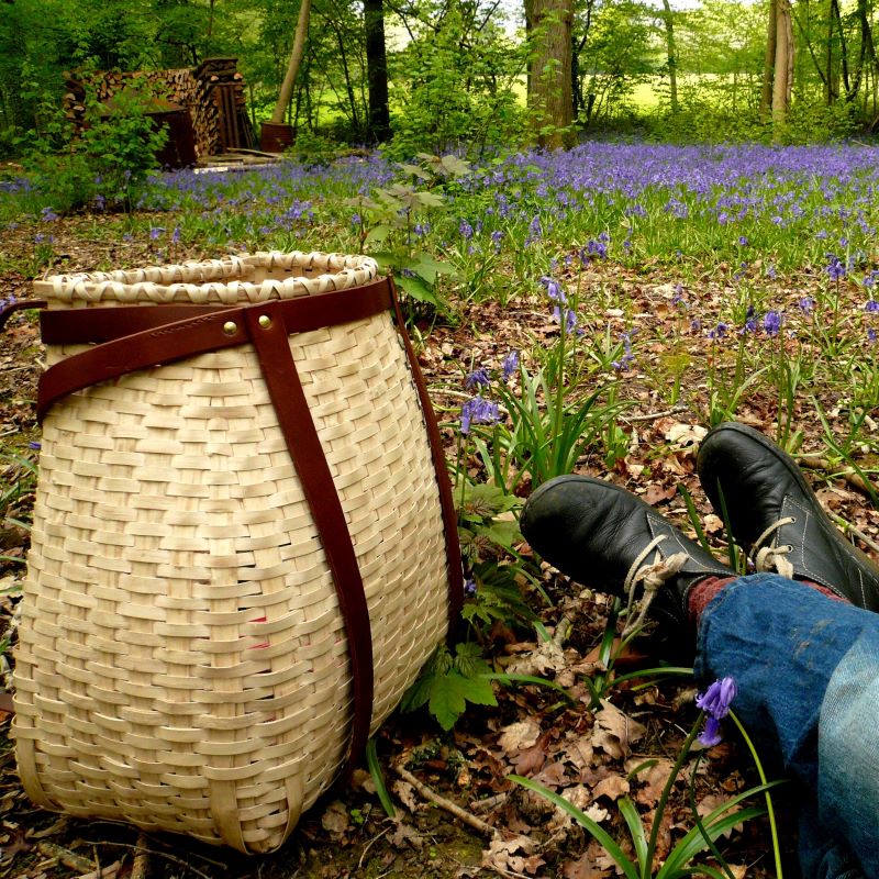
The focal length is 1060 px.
Operator: Of the two, the shoelace at (x=648, y=581) and the woven pack basket at (x=225, y=543), which one is farther back?
Robot: the shoelace
Operator: i need the depth for the black leather boot at (x=619, y=551)
Report lengths in cm.
Robot: 103.0 centimetres
Operator: I want the one farther from the camera, pixel (x=535, y=578) or pixel (x=177, y=572).
Robot: pixel (x=535, y=578)
Operator: Is pixel (x=104, y=378) further back in the scene than pixel (x=600, y=741)? Reply YES or NO.
Robot: NO
